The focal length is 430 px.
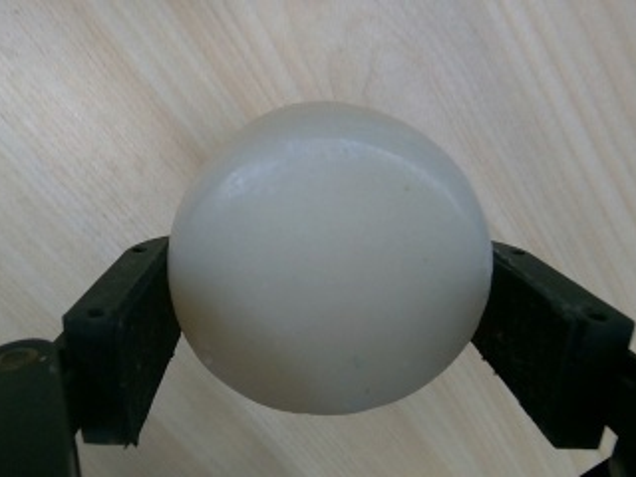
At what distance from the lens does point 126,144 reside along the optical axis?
141 millimetres

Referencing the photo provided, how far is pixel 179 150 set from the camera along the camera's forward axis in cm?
14.5

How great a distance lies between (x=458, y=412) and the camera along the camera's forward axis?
193 mm

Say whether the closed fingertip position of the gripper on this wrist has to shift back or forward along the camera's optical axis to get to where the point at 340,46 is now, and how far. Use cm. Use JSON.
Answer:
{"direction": "forward", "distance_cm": 3.4}

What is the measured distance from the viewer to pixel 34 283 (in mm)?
147

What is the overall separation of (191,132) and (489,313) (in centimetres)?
10.7

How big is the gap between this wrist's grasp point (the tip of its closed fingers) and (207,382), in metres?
0.09

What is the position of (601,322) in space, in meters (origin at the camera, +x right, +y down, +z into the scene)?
(0.043, 0.013, 0.069)

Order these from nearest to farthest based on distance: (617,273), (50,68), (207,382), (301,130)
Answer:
(301,130) < (50,68) < (207,382) < (617,273)

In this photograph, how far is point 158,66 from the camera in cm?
13.7

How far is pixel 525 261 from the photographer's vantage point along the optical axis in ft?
0.29

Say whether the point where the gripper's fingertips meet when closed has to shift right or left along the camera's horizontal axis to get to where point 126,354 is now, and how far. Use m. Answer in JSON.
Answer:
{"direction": "left", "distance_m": 0.030}

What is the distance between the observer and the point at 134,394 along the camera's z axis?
6.9cm

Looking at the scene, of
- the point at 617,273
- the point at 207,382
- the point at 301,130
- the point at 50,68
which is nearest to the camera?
the point at 301,130

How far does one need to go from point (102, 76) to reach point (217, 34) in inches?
1.57

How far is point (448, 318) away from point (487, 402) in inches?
5.22

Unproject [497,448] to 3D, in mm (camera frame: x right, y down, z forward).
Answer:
(81, 95, 202)

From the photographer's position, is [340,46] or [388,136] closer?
[388,136]

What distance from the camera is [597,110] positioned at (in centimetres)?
16.9

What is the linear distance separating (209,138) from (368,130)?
0.283 ft

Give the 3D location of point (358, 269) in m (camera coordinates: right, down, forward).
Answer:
(0.007, 0.005, 0.078)

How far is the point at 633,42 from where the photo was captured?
165 mm

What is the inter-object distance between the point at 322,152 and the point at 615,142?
0.506 ft

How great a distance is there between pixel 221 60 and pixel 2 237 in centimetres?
9.7

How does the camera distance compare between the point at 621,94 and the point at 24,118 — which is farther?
the point at 621,94

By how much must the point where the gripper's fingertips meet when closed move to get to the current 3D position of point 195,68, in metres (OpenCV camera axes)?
(-0.040, -0.063, 0.027)

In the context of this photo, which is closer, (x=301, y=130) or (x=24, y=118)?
(x=301, y=130)
